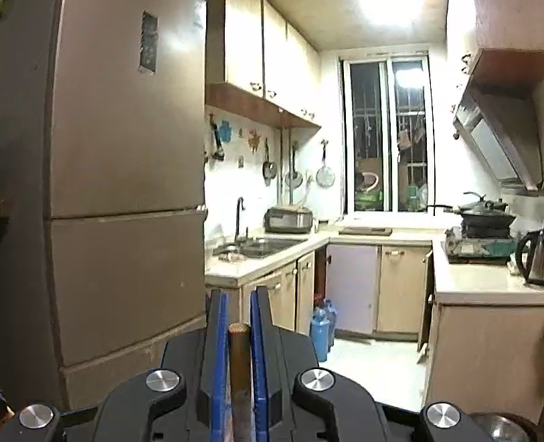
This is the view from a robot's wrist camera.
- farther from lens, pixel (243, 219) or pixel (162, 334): pixel (243, 219)
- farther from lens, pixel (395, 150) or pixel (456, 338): pixel (395, 150)
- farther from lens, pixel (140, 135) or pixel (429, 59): pixel (429, 59)
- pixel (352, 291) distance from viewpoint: 9.7 feet
